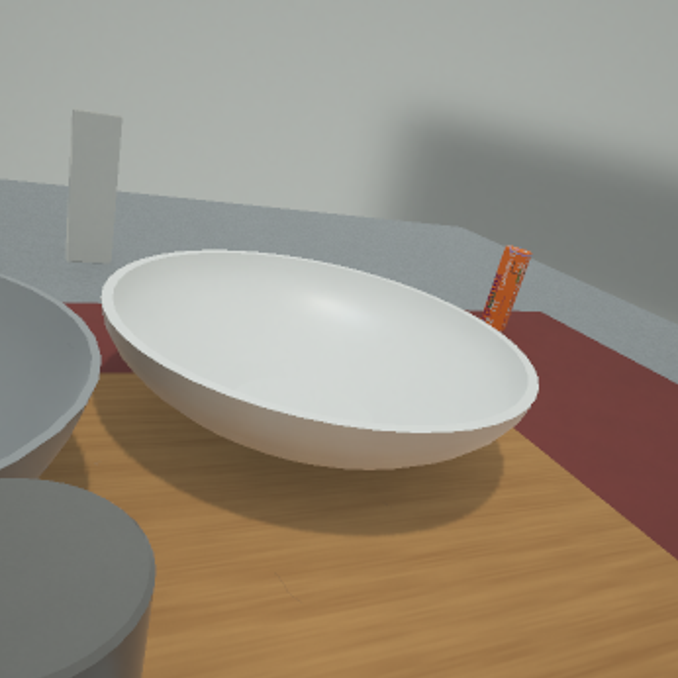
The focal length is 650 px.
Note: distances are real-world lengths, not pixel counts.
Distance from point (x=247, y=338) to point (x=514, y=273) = 10 inches
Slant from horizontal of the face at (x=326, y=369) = 26°
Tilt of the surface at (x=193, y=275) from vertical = 27°
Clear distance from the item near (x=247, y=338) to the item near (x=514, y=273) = 7 inches
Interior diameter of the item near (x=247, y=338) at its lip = 8 inches
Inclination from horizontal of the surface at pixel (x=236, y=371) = 25°
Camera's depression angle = 21°
